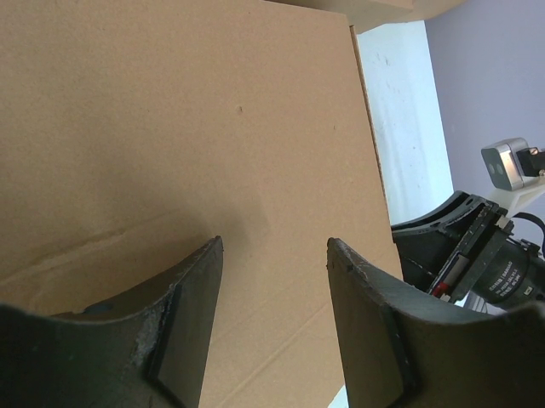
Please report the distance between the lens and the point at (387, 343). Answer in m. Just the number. 0.071
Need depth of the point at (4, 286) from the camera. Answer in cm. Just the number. 9.7
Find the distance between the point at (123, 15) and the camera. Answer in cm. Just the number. 12.6
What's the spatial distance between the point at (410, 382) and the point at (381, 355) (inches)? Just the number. 0.5
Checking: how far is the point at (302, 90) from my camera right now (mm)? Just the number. 202
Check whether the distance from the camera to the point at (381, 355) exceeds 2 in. Yes
